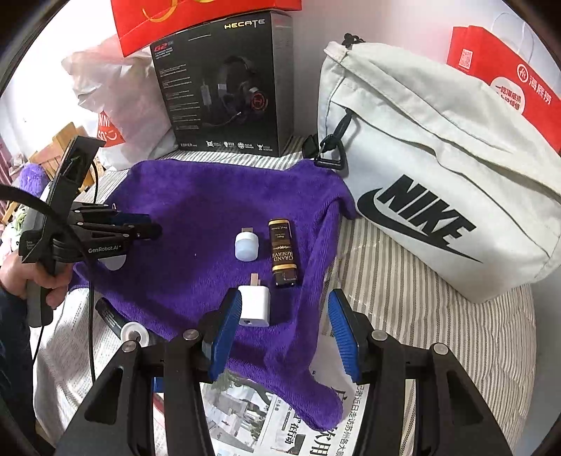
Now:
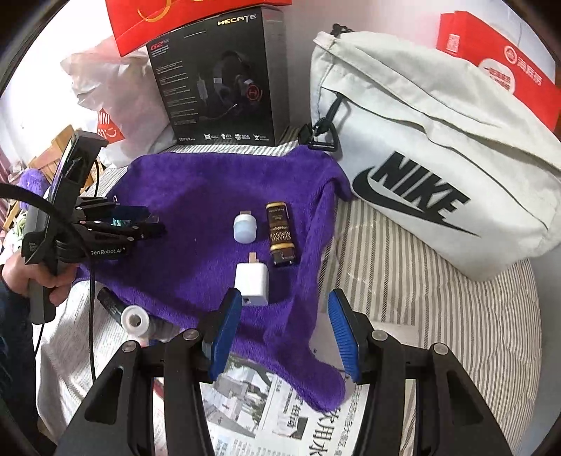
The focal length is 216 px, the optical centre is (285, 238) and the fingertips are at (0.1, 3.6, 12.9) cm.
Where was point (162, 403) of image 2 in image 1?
[162, 416]
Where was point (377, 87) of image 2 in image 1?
[389, 104]
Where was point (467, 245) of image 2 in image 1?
[469, 269]
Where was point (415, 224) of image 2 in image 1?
[419, 247]
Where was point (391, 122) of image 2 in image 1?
[401, 142]
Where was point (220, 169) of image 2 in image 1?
[221, 180]
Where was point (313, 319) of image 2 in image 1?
[314, 343]
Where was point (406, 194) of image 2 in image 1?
[412, 218]
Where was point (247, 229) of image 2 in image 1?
[249, 248]
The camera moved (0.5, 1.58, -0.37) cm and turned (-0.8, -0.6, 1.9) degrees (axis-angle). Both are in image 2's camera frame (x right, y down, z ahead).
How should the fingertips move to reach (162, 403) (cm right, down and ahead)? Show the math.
In image 1: (162, 416)
Lens distortion: too large to triangulate
Estimated depth: about 13.0 cm
Right of the camera: about -11.3 cm
Down from the camera: about 15.1 cm
Offset = (right, down, depth) - fingertips = (-11.3, 15.1, 13.0) - (0.1, 3.6, 12.9) = (-11.4, 11.5, 0.1) cm
Is that point where the fingertips would close? no
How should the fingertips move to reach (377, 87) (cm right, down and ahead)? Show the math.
In image 1: (389, 104)
Lens distortion: too large to triangulate
Estimated depth: about 15.9 cm
Right of the camera: about 9.1 cm
Down from the camera: about -14.8 cm
Offset = (right, down, depth) - fingertips = (9.1, -14.8, 15.9) - (0.1, 3.6, 12.9) = (9.0, -18.4, 3.0) cm
Is that point where the fingertips would close? no
